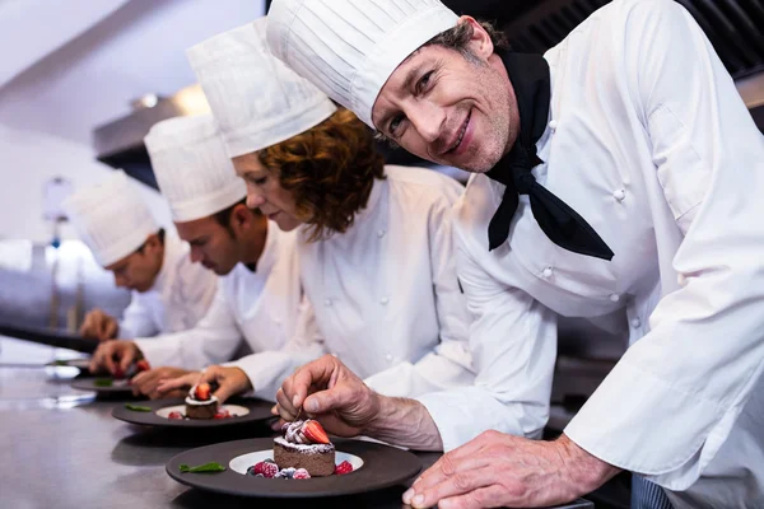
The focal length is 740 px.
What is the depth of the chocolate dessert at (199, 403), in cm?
176.2
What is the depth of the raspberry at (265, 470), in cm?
116.9
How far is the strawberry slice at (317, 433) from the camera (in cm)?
119.8
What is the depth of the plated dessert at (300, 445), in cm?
117.8
